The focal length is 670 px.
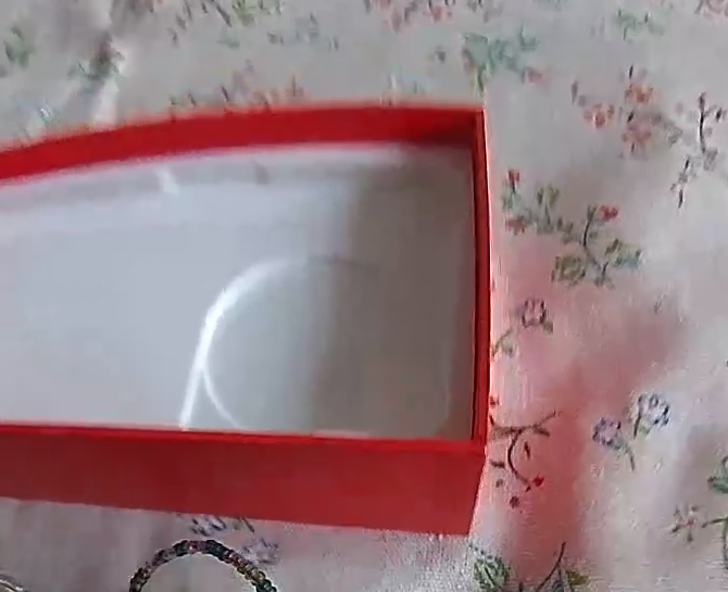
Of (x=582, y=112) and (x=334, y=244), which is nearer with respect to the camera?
(x=334, y=244)

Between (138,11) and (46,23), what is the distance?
0.200 feet

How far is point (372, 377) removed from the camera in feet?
0.475

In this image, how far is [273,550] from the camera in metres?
0.157

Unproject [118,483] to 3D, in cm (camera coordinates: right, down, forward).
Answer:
(-6.0, 4.4, 15.0)

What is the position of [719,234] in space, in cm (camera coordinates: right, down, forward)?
(11.3, -2.6, 19.4)

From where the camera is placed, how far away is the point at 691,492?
150mm

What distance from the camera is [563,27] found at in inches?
9.97

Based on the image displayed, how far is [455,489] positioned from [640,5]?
0.776 feet

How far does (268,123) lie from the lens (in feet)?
0.567

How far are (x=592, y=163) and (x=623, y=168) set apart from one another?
0.034 ft

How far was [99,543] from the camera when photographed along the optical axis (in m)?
0.165

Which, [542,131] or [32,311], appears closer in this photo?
[32,311]

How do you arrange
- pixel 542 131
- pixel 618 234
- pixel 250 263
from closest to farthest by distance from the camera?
pixel 250 263
pixel 618 234
pixel 542 131

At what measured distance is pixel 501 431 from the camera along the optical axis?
17.7 cm

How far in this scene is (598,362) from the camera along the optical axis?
179 mm

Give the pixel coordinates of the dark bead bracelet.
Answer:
(210, 574)

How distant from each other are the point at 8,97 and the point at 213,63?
111 millimetres
